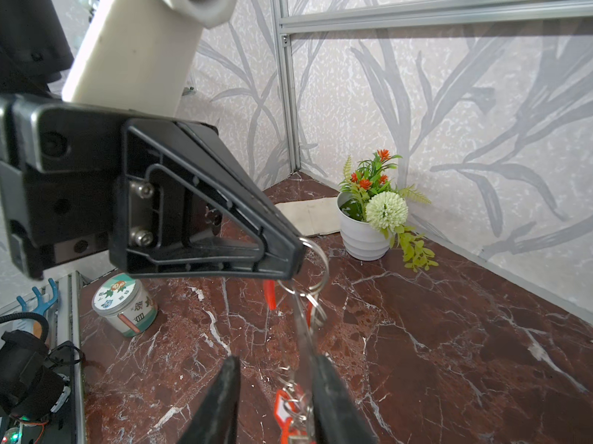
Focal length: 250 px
<question>farther from camera: pixel (477, 81) or pixel (142, 162)? Reply in plain English.</question>
<answer>It would be pixel (477, 81).</answer>
<question>How much depth separates pixel (24, 141) from pixel (466, 97) in cm? Reply in plain English.</question>
<answer>Approximately 39.6 cm.</answer>
<question>What's the camera depth reading for pixel (333, 241) in cm? Reply in plain English.</question>
<answer>Maybe 61.0 cm.</answer>
<question>At what distance from the camera does pixel (221, 37) appear in cm? Reply in plain English.</question>
<answer>Close to 61.1 cm.</answer>
<question>Is pixel (385, 244) less than 30 cm out from the lens? Write 1 for yes and 0 for no.</question>
<answer>0</answer>
